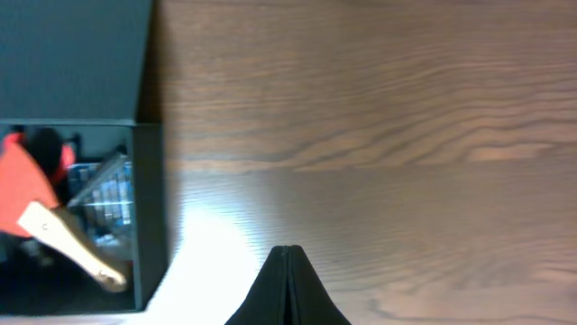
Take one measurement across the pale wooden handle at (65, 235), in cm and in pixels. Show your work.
Real span ≈ 12.4 cm
Endpoints: (27, 208), (126, 278)
Apparent span = sqrt((126 - 27)^2 + (278 - 208)^2) = 121 px
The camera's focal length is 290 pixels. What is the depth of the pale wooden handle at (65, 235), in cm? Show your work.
Distance from the camera = focal length * real span / apparent span = 290 * 12.4 / 121 = 29.7 cm
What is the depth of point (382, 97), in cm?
35.5
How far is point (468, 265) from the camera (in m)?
0.399
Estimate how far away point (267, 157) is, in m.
0.354
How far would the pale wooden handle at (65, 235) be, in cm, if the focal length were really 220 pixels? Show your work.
Distance from the camera = focal length * real span / apparent span = 220 * 12.4 / 121 = 22.5 cm
